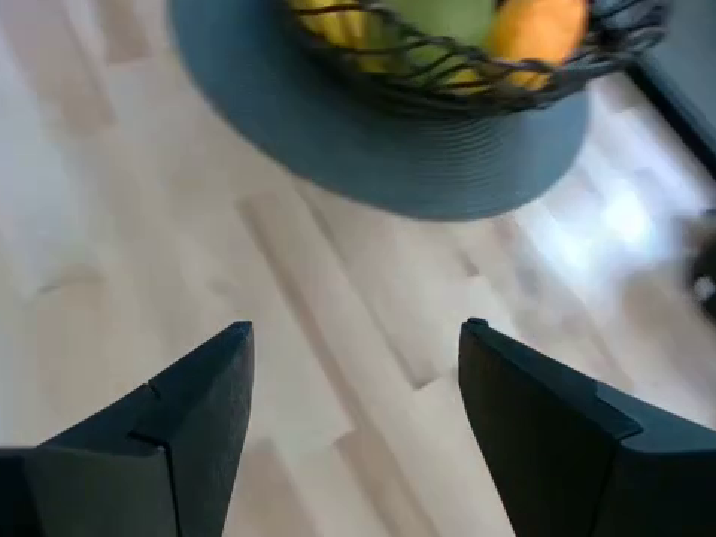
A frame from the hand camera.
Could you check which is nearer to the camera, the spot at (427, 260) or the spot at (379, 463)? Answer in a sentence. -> Depth-wise, of the spot at (427, 260) and the spot at (379, 463), the nearer is the spot at (379, 463).
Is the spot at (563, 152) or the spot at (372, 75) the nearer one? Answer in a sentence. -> Comparing the spot at (563, 152) and the spot at (372, 75), the smaller distance from the camera belongs to the spot at (372, 75).
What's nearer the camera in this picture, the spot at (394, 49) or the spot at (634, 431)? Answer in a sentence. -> Comparing the spot at (394, 49) with the spot at (634, 431), the nearer to the camera is the spot at (634, 431).
